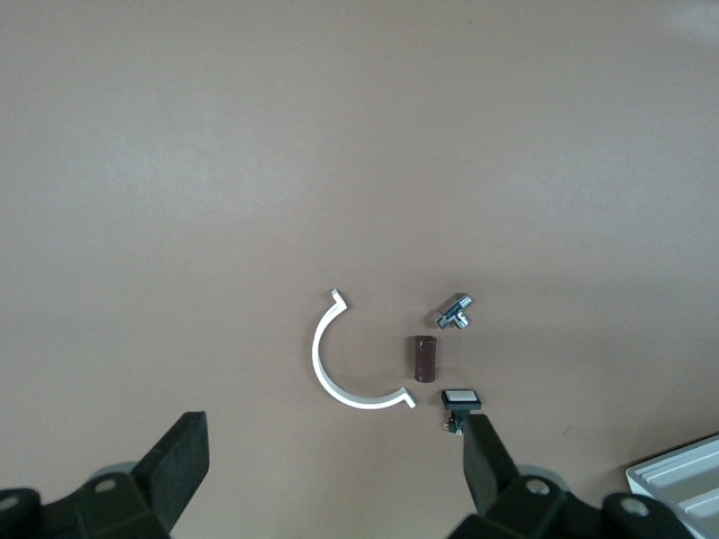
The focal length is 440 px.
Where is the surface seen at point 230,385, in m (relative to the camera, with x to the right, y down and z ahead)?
(-0.189, 0.160, 0.622)

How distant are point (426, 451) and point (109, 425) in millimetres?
463

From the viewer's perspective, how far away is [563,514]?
3.82 inches

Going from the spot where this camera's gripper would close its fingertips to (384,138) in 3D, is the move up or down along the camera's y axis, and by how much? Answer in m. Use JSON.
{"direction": "up", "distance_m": 0.245}

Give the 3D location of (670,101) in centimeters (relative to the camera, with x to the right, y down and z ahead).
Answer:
(42.6, -24.0, 59.9)

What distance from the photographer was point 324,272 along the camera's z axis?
607 millimetres

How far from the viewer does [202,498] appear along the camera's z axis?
2.106 ft

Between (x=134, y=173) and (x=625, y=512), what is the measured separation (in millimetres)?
633

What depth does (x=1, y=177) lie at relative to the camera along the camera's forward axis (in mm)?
571

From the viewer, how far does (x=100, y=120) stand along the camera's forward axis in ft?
1.861

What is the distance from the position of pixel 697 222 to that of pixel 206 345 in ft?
2.377

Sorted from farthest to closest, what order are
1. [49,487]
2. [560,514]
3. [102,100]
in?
[49,487] > [102,100] > [560,514]

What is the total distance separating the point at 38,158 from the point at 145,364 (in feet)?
1.010

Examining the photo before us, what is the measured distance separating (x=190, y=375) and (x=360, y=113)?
1.424ft

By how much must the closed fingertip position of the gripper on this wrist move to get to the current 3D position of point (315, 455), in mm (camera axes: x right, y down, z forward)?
(-60, 205, 477)

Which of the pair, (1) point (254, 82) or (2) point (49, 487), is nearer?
(1) point (254, 82)

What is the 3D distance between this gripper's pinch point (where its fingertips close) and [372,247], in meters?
0.453

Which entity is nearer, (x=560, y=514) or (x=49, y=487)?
(x=560, y=514)

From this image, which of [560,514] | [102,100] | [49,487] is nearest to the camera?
[560,514]

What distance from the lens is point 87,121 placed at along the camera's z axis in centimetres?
56.7

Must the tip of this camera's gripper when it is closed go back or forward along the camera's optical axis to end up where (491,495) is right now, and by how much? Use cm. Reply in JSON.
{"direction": "back", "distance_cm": 4.8}

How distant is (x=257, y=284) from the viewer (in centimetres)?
60.5

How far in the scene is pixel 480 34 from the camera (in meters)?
0.576

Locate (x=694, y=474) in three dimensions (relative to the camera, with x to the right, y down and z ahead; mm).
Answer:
(495, 299, 646)

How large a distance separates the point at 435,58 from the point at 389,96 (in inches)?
3.08

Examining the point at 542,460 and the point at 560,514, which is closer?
the point at 560,514

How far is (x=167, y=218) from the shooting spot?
588mm
